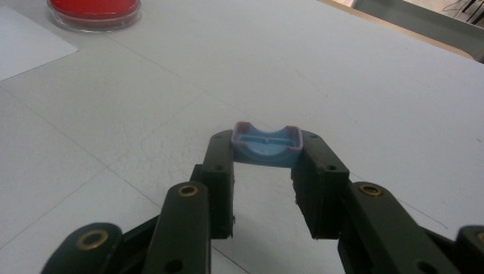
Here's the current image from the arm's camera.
Estimate, in the real 3D scene, the distance from the dish at x=94, y=11 to the small blue cap at x=266, y=143. In inches, please. Return JSON.

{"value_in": 9.1}

Would you mind estimating how wide the small blue cap at x=266, y=143 is? In inches, please. Return JSON.

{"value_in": 0.4}

How long is the small blue cap at x=266, y=143, measured along its longest visible side? In inches, please. Return JSON.

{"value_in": 0.9}

Range to the sheet at x=29, y=48? In inches, please. Return JSON.

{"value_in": 7.7}

Depth check: which is nearer the camera, the dish at x=94, y=11 or the small blue cap at x=266, y=143? Return JSON.

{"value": "small blue cap"}

